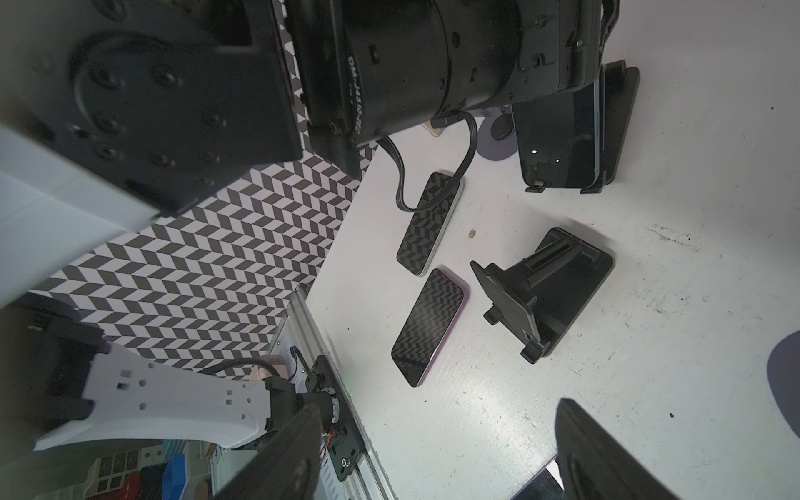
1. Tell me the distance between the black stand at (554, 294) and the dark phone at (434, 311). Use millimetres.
About 153mm
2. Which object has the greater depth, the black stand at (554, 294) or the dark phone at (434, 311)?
The dark phone
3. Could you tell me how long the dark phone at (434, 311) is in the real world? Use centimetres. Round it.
About 14cm
